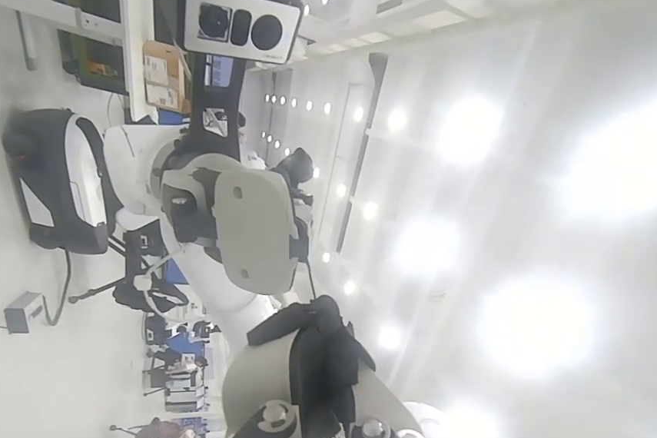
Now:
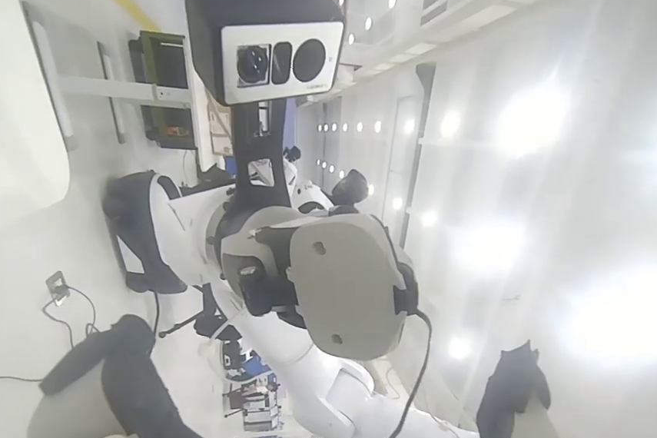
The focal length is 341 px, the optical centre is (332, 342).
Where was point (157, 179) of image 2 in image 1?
[76, 120]
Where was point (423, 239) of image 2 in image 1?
[363, 230]
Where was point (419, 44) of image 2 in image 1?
[374, 33]
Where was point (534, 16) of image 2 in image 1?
[479, 31]
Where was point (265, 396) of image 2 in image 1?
[192, 374]
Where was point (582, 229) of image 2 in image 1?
[501, 238]
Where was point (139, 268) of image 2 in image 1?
[47, 220]
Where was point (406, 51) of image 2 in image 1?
[360, 37]
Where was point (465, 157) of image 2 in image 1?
[407, 155]
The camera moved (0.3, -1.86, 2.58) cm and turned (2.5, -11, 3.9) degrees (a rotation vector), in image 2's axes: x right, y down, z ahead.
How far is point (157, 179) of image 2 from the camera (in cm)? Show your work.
Match in image 1: (76, 120)
Lens distortion: small
Corrected for the turn = (76, 120) rotated by (-2.5, 11, -3.9) degrees = (159, 177)
Parallax in x = 159 - 157 = 2 px, too small to triangulate
Depth by eye ≈ 201.7 cm
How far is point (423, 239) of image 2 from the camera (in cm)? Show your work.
Match in image 1: (363, 230)
Lens distortion: small
Corrected for the turn = (363, 230) rotated by (-2.5, 11, -3.9) degrees = (423, 239)
Parallax in x = 423 - 423 = 0 px, too small to triangulate
Depth by eye ≈ 616.7 cm
